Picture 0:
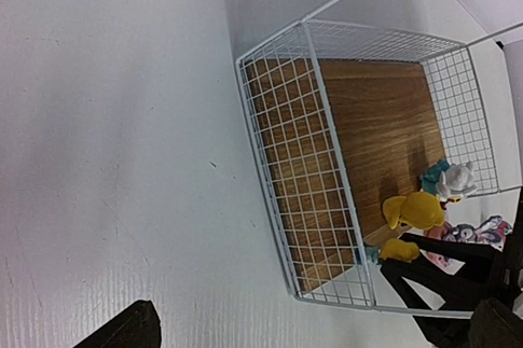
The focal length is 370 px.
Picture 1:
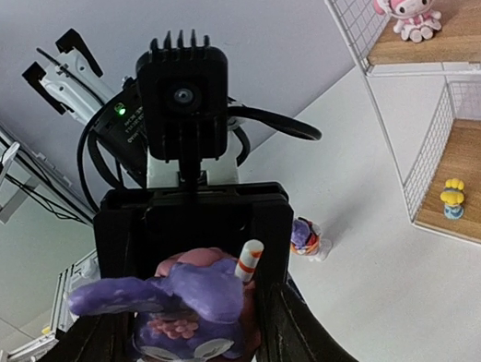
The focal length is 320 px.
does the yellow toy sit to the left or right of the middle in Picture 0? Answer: Right.
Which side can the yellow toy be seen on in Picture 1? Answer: Right.
